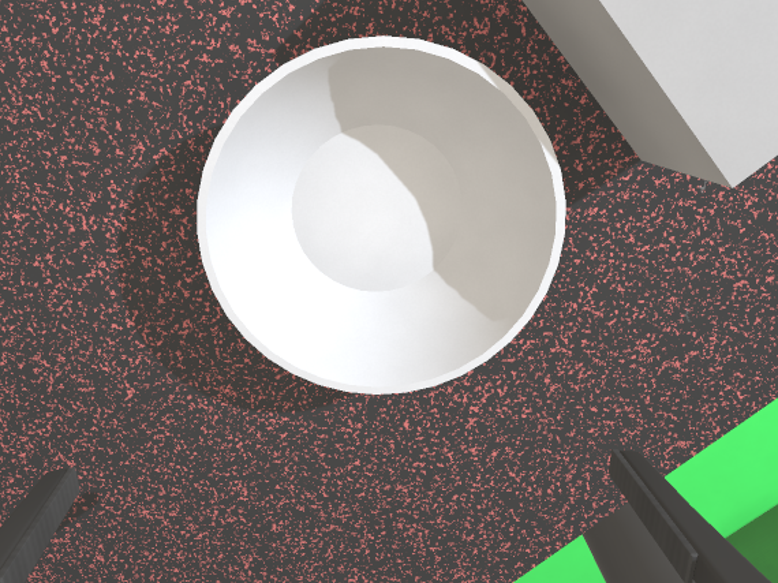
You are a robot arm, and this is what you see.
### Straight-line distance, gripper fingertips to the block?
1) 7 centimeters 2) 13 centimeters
2)

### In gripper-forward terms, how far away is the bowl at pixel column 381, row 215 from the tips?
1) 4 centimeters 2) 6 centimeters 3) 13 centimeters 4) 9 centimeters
3)

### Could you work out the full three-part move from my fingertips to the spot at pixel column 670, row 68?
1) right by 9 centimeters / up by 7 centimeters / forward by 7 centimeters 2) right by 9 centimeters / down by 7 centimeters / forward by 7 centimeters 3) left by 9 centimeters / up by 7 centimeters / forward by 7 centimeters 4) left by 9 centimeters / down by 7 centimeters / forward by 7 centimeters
1)

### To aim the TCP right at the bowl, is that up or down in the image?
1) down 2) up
2)

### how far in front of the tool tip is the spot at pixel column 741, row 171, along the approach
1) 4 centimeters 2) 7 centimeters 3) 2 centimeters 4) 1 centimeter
2)

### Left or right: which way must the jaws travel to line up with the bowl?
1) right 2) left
1)

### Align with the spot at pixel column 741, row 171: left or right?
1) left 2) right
2)

